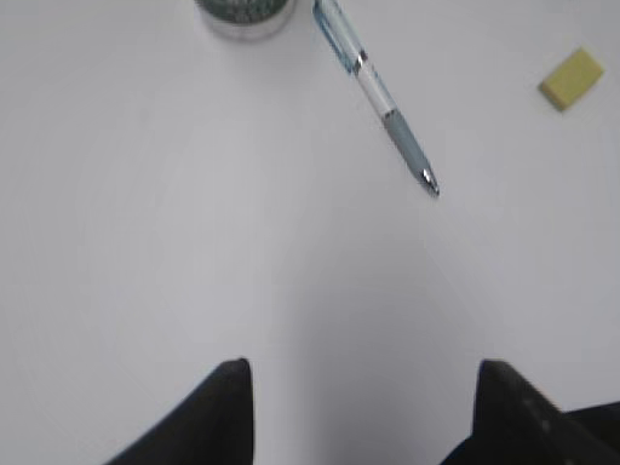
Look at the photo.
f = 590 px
<question>Suppose you trimmed away the right half of the picture. Would most of the yellow eraser remain?</question>
<answer>no</answer>
<question>To get farther from the yellow eraser, which way should the gripper slide sideways in the camera's view, left or right?</question>
<answer>left</answer>
